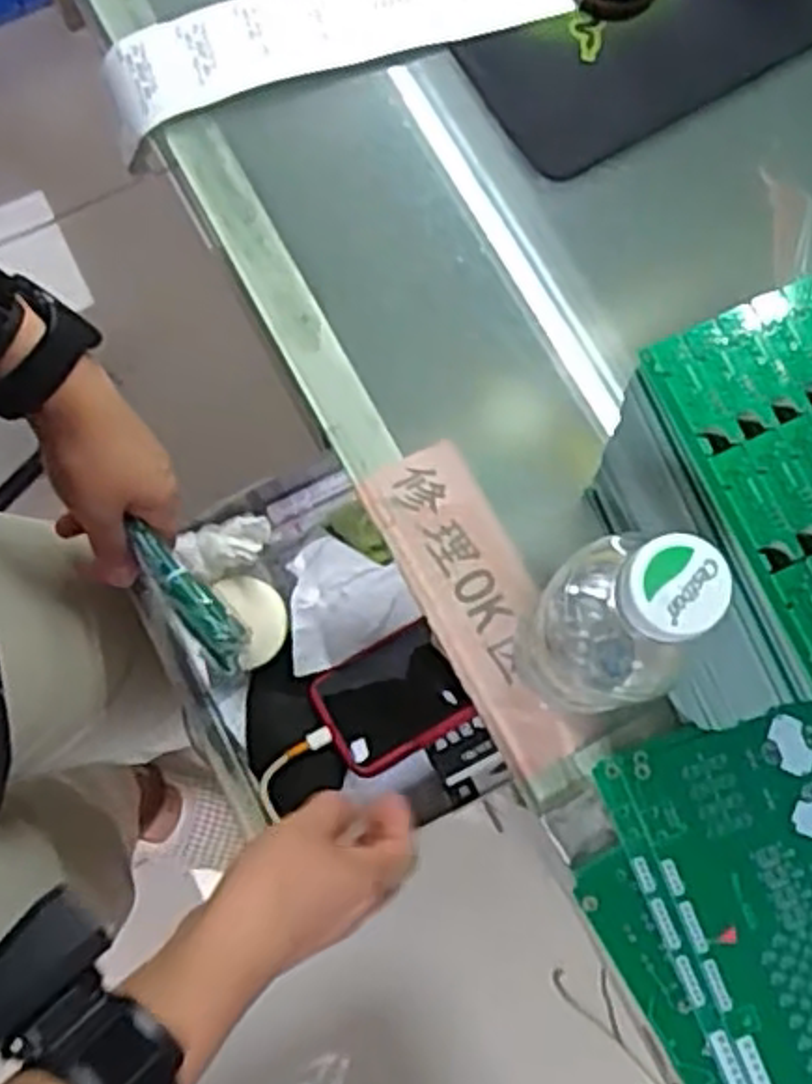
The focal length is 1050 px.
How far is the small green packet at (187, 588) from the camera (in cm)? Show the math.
Endpoints: (125, 529), (250, 668)
Real size ≈ 9.7 cm
Size in the image = sqrt((250 - 125)^2 + (668 - 529)^2) = 187 px
Depth = focal length * real size / size in the image = 1050 * 9.7 / 187 = 54.5 cm
